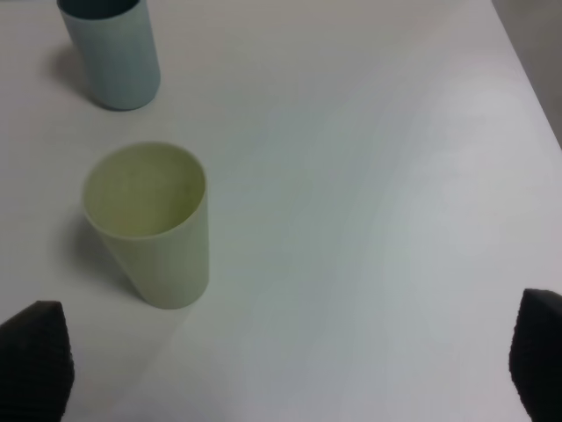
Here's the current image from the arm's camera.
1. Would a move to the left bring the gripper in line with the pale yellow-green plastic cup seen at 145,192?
yes
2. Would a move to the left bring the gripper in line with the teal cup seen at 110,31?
yes
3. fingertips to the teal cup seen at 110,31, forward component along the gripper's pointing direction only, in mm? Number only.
356
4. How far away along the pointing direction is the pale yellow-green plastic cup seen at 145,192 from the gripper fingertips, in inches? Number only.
9.7
